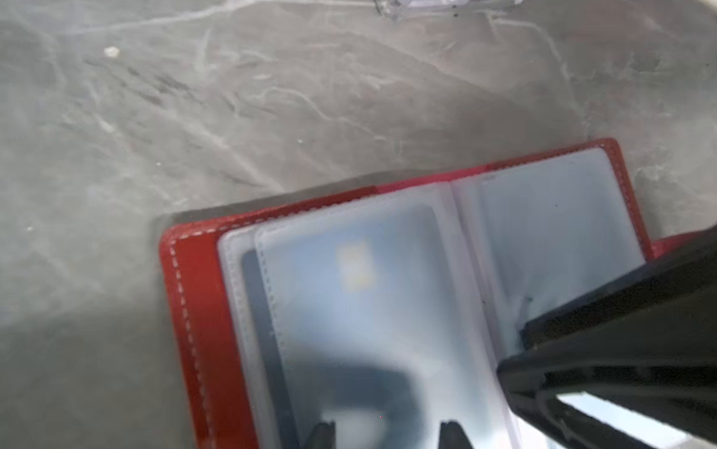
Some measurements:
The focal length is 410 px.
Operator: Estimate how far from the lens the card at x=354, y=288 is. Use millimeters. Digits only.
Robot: 112
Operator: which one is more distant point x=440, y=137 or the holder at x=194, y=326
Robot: point x=440, y=137
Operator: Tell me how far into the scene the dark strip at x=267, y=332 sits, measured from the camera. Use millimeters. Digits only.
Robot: 106
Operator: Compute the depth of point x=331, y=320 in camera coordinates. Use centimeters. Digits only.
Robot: 10.9
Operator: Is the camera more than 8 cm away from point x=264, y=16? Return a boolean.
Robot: True
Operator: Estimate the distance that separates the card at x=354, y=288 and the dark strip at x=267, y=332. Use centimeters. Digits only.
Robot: 2.4
